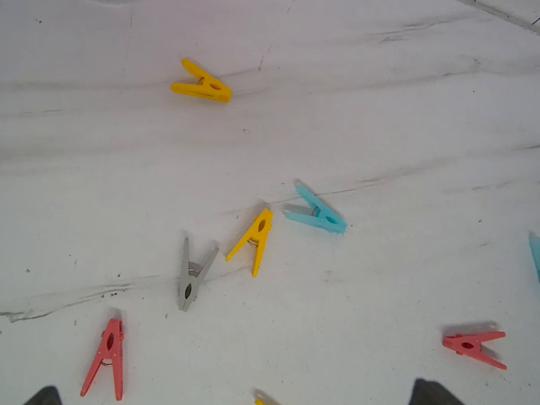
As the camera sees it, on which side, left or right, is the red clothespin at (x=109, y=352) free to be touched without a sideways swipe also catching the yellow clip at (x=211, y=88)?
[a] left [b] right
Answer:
a
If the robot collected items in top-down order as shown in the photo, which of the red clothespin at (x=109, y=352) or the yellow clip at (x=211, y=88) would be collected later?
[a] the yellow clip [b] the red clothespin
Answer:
b
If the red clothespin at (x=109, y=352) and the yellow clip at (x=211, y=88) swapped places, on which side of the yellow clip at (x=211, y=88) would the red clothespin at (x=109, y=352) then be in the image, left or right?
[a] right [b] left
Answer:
a
